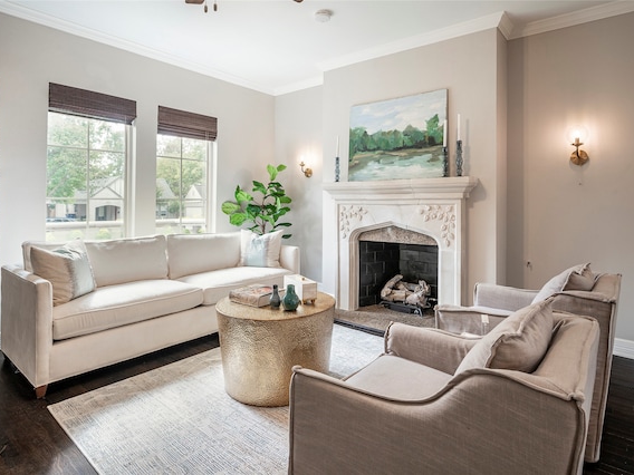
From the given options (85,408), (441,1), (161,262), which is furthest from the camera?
(161,262)

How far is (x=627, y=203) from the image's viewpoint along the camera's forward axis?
2.99 m

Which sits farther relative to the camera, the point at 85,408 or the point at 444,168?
the point at 444,168

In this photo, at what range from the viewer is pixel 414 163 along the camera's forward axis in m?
3.75

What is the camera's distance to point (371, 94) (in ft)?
13.5

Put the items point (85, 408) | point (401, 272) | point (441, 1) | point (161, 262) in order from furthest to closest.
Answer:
point (401, 272) > point (161, 262) > point (441, 1) > point (85, 408)

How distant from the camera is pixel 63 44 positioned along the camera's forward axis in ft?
11.7

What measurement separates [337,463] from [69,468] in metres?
1.38

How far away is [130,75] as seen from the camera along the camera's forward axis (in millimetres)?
4021

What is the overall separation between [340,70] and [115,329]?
3467 mm

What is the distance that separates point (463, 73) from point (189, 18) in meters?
2.51

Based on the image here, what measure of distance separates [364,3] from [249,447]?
10.8 feet

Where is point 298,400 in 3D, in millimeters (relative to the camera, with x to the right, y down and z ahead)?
(-60, 539, 1263)

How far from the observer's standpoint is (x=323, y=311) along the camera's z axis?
242 centimetres

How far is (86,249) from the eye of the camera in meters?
3.28

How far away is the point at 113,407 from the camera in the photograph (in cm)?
231

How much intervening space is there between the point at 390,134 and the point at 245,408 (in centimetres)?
290

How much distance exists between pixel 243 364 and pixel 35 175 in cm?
268

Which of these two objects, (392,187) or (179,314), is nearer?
(179,314)

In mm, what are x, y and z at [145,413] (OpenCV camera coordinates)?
(-990, 1019, 2253)

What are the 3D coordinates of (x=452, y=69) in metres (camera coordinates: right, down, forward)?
(1.28, -1.58, 3.54)

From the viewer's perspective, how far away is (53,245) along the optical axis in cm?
301
